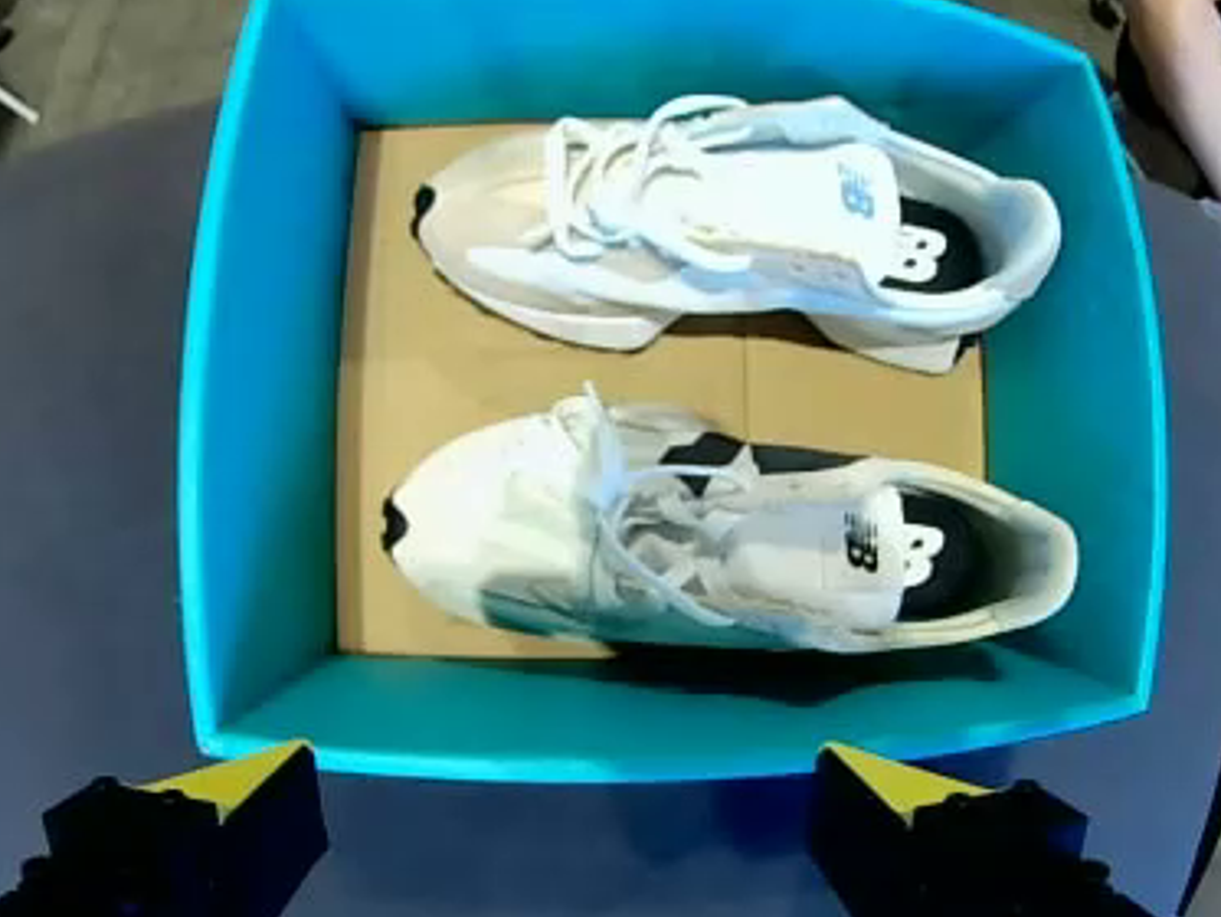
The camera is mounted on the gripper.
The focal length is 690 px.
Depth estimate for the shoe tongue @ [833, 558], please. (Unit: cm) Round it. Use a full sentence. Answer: The depth of the shoe tongue @ [833, 558] is 24 centimeters.
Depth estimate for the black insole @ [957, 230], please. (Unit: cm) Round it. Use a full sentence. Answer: The depth of the black insole @ [957, 230] is 29 centimeters.
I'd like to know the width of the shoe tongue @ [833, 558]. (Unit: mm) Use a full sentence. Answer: To grasp the shoe tongue @ [833, 558], the gripper must open about 41 millimeters.
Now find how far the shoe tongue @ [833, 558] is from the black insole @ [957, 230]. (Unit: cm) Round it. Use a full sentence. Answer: Going straight from the black insole @ [957, 230] to the shoe tongue @ [833, 558] covers 19 centimeters.
